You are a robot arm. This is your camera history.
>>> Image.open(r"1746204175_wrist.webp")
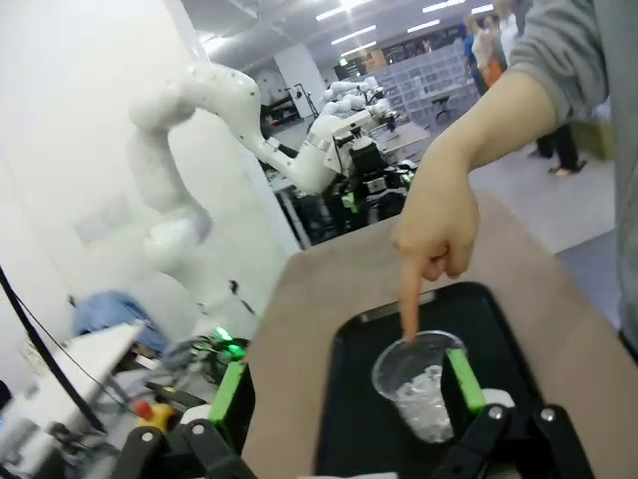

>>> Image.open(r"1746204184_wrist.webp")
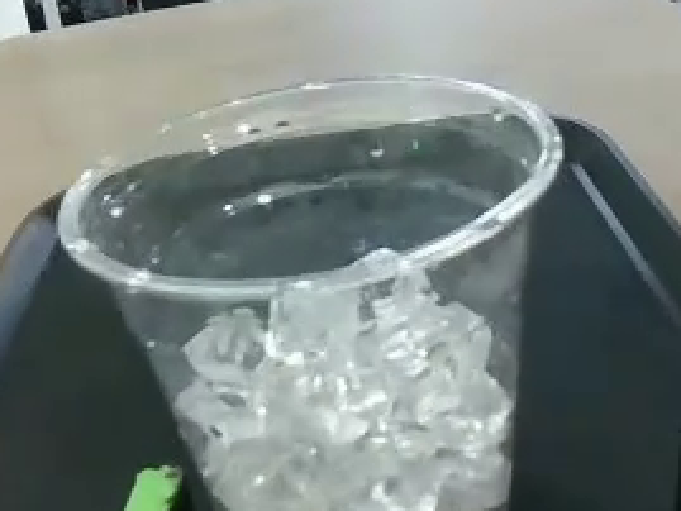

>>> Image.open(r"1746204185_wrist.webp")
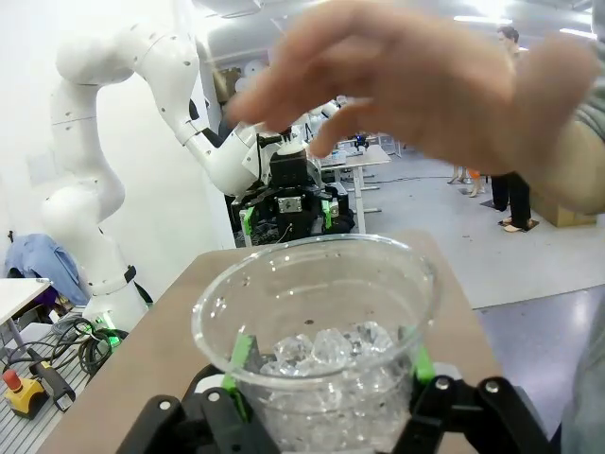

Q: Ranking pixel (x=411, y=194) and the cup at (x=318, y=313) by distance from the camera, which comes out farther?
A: pixel (x=411, y=194)
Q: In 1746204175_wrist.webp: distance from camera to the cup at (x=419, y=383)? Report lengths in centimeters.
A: about 34.5cm
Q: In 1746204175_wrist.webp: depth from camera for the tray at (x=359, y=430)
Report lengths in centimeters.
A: about 40.1cm
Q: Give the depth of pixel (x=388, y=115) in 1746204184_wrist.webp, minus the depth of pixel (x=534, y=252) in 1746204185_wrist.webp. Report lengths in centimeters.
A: -211.3cm
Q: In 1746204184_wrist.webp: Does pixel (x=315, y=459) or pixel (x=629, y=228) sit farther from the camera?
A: pixel (x=629, y=228)
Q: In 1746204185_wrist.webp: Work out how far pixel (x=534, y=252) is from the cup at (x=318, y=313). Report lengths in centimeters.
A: about 286.3cm
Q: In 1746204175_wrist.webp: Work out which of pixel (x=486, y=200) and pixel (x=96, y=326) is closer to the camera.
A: pixel (x=486, y=200)
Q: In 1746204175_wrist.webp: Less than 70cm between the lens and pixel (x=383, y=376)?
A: yes
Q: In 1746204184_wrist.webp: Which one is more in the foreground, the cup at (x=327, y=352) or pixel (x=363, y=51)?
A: the cup at (x=327, y=352)
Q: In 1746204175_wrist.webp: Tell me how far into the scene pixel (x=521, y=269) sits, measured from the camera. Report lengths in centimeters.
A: about 53.2cm
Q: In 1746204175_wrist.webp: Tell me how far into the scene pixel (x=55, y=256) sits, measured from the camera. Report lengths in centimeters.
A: about 217.3cm
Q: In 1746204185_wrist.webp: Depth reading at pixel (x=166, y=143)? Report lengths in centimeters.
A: about 159.9cm
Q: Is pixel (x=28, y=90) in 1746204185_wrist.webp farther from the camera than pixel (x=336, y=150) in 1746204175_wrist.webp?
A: yes
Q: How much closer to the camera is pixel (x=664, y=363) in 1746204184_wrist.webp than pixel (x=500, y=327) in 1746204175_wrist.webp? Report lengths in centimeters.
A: 17.3cm
